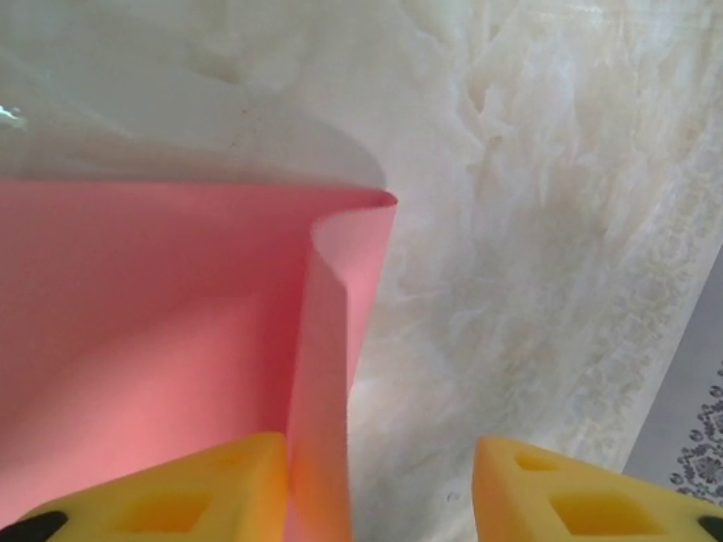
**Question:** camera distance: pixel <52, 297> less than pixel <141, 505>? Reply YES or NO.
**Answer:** NO

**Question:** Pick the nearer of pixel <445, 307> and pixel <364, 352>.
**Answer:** Pixel <364, 352> is the nearer one.

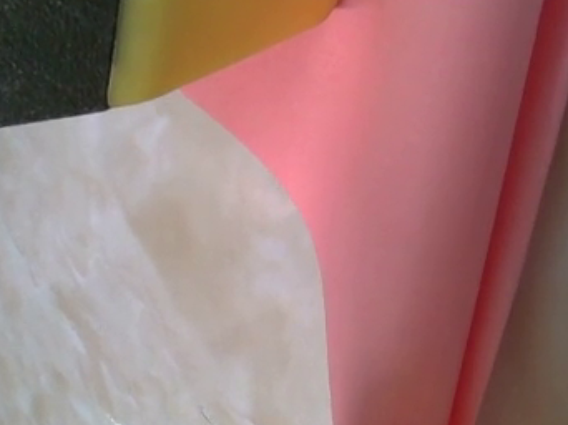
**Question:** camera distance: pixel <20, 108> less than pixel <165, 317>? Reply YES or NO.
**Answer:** YES

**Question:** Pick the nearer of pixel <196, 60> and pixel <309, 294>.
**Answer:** Pixel <196, 60> is the nearer one.

